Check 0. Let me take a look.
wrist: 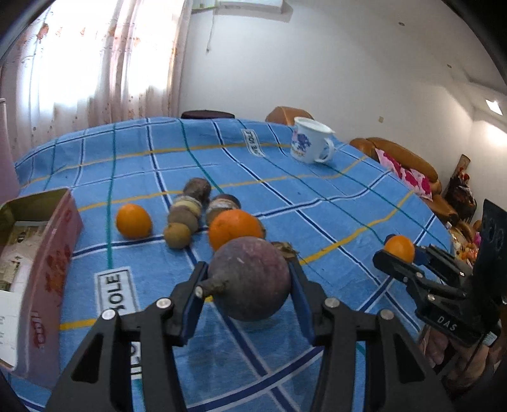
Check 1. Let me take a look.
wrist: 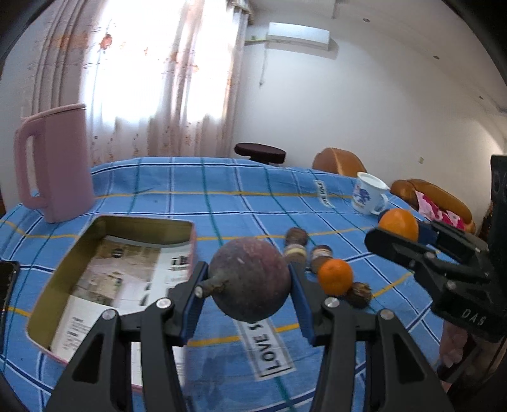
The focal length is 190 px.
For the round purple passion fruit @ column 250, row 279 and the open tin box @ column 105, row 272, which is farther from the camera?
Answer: open tin box
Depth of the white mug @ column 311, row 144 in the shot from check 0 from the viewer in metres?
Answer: 0.413
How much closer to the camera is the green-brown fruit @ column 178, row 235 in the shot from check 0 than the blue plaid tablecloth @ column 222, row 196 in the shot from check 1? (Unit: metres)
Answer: 0.247
